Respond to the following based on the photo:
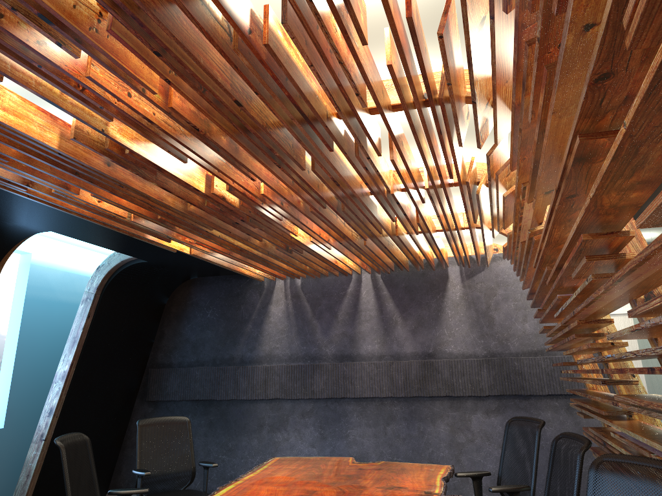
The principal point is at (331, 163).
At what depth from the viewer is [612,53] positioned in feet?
4.91

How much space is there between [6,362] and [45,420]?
3.50 ft

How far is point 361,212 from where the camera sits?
16.4 feet

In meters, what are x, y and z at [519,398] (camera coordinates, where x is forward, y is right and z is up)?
(7.08, 2.35, -2.94)

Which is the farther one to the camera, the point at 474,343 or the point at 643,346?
the point at 474,343

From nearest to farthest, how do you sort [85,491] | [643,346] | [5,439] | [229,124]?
[229,124] < [85,491] < [643,346] < [5,439]

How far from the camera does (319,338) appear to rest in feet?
26.3

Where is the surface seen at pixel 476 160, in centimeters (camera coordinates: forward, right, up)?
(569, 146, 3)

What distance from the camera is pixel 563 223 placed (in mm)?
3004

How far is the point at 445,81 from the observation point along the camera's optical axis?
3.03 m

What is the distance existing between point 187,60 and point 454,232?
4.34 m

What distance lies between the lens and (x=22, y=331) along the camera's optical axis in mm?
7628

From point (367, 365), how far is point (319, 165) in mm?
4733

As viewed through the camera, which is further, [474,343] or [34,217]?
[474,343]

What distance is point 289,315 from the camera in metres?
8.25

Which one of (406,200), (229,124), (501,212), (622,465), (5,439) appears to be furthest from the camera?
(5,439)

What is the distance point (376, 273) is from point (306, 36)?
6.00 meters

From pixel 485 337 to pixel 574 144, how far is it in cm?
594

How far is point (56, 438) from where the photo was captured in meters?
3.82

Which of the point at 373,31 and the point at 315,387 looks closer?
the point at 373,31

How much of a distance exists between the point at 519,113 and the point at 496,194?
5.38 ft

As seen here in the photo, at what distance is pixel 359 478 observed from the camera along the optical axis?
439 cm

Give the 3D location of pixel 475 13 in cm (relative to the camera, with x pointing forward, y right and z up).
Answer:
(230, 59, 61)
